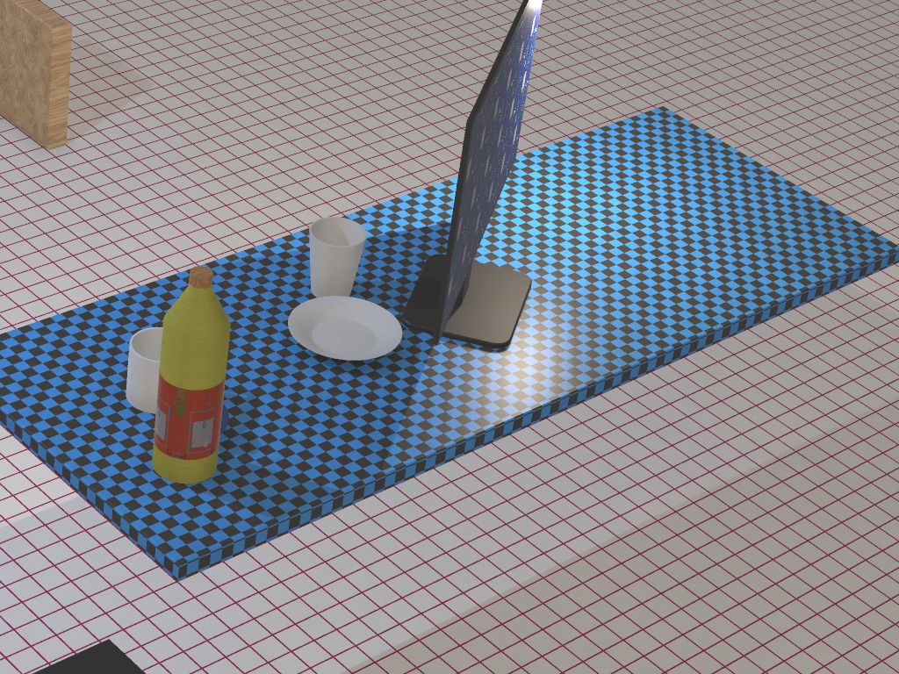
- direct distance the monitor seen at column 476, row 198–the plate seen at column 345, row 327 (cm): 30
- the monitor seen at column 476, row 198 z distance from camera (cm): 346
- farther item, the bottle seen at column 191, row 383 vs point column 492, row 317: point column 492, row 317
- camera-to-plate seen at column 345, row 327 distance (cm): 360
- straight-line distance point column 492, row 317 to the cup seen at column 334, row 255 (cm): 26
- depth at the cup seen at column 334, row 255 (cm): 361
- point column 11, row 519 distance from viewpoint (cm): 408
- lens-to-point column 425, row 405 distance (cm): 347
